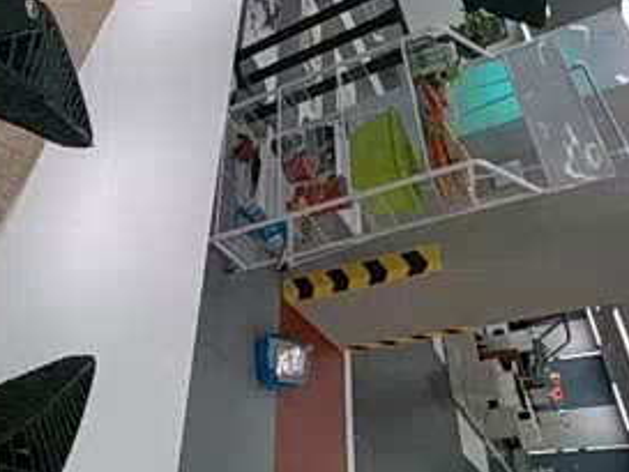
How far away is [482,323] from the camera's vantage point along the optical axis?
2.78m

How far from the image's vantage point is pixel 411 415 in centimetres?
431.0

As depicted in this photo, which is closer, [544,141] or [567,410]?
[544,141]

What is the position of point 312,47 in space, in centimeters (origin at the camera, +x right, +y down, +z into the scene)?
(-1.8, -101.8, 272.4)

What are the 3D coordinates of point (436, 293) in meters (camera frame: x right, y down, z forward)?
(0.605, 0.290, 2.540)

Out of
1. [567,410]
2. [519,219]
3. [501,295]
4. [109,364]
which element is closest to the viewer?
[109,364]

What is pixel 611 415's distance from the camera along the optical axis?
1210.5 cm

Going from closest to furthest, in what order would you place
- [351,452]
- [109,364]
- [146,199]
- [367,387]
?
[109,364], [146,199], [351,452], [367,387]

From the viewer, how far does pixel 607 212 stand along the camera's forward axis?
6.723 feet

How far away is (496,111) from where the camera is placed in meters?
2.53

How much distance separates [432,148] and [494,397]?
602.6cm

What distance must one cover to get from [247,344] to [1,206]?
1898 millimetres

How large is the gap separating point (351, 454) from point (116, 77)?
2864 mm

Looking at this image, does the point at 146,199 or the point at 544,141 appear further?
the point at 544,141

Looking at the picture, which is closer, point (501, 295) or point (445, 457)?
point (501, 295)

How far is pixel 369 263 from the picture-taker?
2.42m

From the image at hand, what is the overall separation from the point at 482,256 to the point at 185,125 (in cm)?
193.5

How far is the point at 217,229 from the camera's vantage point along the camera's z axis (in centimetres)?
202.6

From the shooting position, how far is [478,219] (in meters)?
2.25

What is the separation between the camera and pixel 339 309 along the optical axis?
2.70 metres

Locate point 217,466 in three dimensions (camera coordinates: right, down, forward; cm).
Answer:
(-34.6, 82.2, 173.7)

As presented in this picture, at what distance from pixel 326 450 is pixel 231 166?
1.56 m

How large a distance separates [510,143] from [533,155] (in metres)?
0.14
